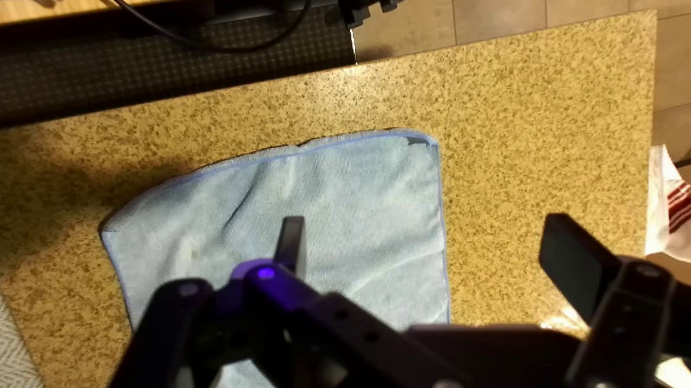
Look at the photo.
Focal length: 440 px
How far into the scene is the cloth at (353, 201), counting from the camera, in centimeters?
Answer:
approx. 53.3 centimeters
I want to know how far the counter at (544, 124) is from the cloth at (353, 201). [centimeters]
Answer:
approx. 28.0 centimeters
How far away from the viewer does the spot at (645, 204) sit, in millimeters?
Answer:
approx. 673 millimeters
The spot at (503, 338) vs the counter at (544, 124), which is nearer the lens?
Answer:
the spot at (503, 338)
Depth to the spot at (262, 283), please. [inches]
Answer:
approx. 4.4 inches
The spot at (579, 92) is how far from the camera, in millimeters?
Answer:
approx. 587 millimeters
